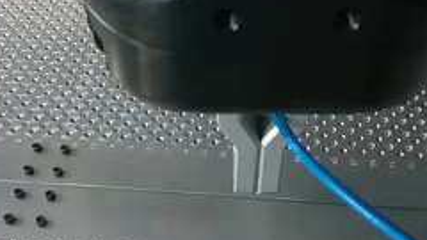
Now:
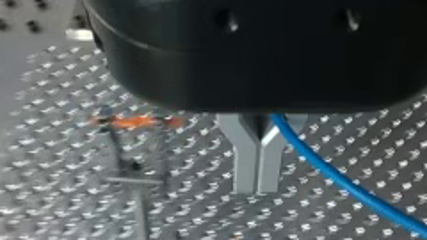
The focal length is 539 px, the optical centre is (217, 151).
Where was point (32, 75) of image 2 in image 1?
out of view
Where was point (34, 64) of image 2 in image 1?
out of view
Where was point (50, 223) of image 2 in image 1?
out of view
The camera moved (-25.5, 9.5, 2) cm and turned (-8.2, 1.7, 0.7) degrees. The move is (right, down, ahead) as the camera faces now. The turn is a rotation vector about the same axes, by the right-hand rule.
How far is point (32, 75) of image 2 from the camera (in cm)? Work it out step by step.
Same point in image 1: out of view, so can't triangulate
Depth ≈ 46.3 cm
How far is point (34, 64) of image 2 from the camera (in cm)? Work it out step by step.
Same point in image 1: out of view, so can't triangulate
Depth ≈ 46.9 cm
